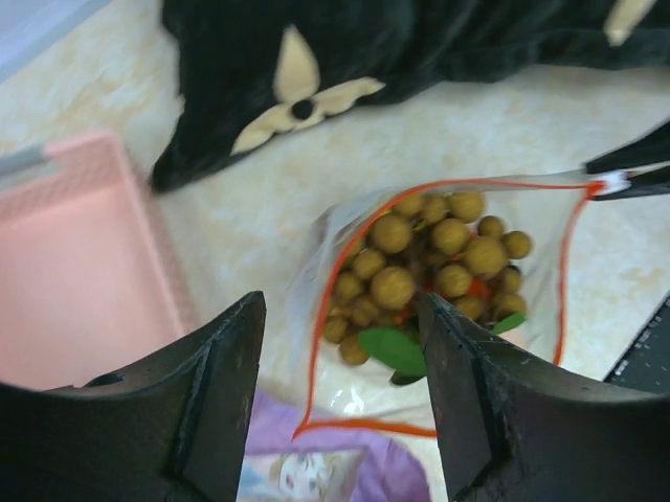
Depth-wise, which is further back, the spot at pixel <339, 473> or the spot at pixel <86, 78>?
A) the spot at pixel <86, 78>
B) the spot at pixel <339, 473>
A
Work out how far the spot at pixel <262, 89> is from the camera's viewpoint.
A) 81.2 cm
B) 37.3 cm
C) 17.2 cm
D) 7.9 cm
B
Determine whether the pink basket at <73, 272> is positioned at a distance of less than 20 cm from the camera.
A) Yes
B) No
B
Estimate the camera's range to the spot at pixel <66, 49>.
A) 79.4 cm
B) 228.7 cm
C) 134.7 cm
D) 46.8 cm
D
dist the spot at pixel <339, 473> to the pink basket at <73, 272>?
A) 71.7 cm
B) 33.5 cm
B
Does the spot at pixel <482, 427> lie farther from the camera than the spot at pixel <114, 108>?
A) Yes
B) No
B
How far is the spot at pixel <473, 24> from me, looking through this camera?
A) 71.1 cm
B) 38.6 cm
B
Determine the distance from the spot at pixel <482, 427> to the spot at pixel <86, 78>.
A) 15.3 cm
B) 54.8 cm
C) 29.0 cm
B
